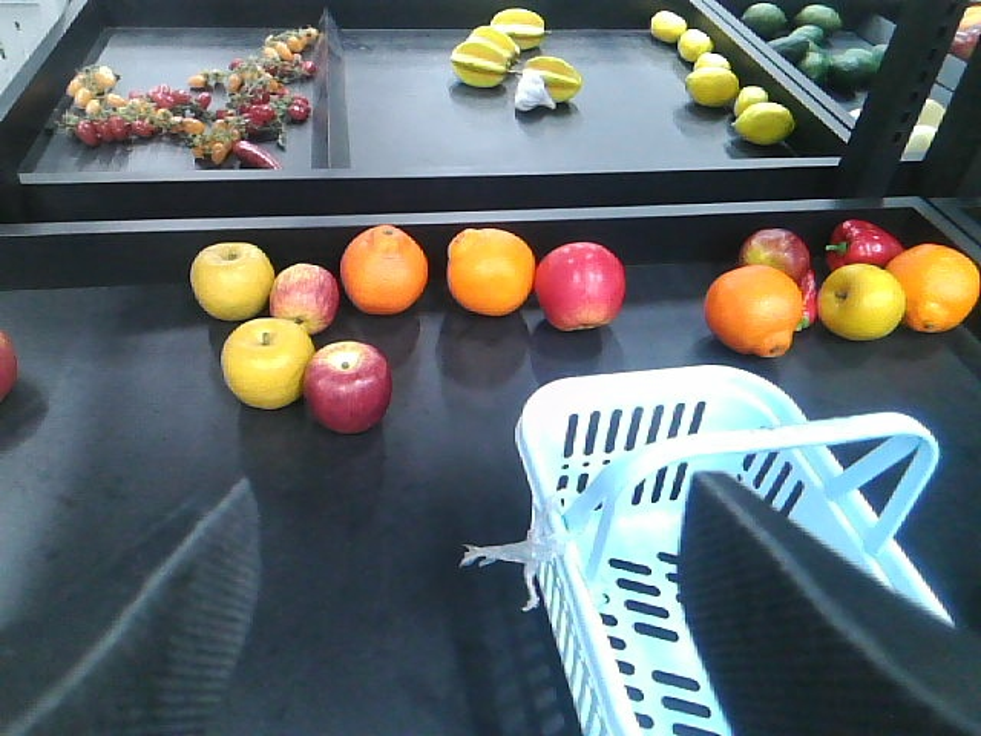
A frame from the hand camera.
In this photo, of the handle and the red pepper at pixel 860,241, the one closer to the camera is the handle.
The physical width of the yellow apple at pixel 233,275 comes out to 3.1 inches.
